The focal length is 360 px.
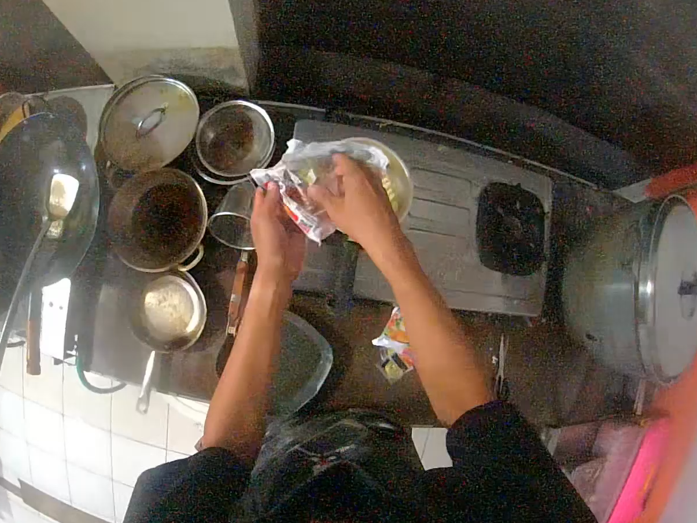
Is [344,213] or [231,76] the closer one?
[344,213]

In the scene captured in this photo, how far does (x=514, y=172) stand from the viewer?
82.8 centimetres

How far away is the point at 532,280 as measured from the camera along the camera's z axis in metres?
0.862

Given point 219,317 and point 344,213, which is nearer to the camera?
point 344,213

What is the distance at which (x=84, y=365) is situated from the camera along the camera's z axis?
732 millimetres

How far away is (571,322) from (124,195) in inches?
50.78

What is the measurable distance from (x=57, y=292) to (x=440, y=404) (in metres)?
0.885

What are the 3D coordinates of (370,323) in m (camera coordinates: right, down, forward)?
(0.054, 0.148, 0.854)

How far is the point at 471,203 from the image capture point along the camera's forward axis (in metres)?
0.816

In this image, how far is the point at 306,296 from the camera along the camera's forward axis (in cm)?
78.5

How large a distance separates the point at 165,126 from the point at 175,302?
42.7 cm

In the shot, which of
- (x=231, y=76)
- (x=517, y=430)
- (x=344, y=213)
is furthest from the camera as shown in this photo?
(x=517, y=430)

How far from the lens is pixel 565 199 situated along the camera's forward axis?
0.875 m

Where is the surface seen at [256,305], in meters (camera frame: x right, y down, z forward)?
(-0.115, 0.056, 0.438)

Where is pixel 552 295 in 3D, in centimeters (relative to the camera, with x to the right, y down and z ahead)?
(58.5, 9.5, 89.1)

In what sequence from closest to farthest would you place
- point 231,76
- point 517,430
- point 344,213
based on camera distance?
point 344,213, point 231,76, point 517,430

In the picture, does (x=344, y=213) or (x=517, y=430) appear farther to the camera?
(x=517, y=430)

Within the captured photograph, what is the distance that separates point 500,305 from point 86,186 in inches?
40.49

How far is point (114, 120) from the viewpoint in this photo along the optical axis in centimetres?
68.1

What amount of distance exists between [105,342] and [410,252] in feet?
2.599

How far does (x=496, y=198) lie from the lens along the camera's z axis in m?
0.826

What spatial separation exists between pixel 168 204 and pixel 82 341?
44.9cm

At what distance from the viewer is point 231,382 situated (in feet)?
1.343
